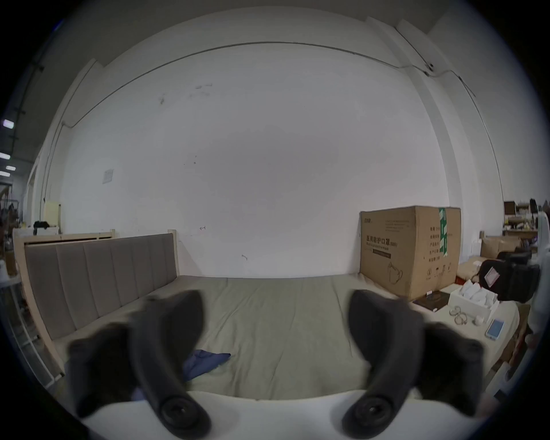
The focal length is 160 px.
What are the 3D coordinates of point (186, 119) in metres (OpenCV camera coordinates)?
(-0.860, -0.974, 1.224)

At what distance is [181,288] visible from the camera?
0.908 metres

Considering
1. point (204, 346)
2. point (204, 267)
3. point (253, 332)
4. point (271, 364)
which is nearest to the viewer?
point (271, 364)

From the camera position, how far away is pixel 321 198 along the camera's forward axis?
122.3 cm

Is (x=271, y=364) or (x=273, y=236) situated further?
(x=273, y=236)

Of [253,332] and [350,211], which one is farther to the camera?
[350,211]

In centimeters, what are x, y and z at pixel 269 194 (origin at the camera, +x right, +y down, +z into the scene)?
(-4.6, -20.3, 122.3)

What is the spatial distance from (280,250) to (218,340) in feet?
2.695

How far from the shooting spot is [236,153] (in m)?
1.224

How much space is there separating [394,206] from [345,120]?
89.8 centimetres

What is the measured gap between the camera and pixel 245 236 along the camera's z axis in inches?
47.90

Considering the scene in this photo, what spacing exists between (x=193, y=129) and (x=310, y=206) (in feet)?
4.102

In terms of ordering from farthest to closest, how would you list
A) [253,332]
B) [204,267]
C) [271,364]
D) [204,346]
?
[204,267] → [253,332] → [204,346] → [271,364]

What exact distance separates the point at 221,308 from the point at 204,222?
0.722 m

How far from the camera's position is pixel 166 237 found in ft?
3.491

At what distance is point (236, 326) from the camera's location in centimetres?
56.0

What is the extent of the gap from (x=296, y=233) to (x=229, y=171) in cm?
71.5

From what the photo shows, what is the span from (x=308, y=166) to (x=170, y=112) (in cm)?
153.1

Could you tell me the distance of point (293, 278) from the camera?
1.165 metres

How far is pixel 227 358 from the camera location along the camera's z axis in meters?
0.371

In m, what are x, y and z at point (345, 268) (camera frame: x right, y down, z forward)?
(0.575, 0.389, 1.212)

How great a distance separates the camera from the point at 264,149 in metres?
1.225

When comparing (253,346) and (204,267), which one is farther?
(204,267)
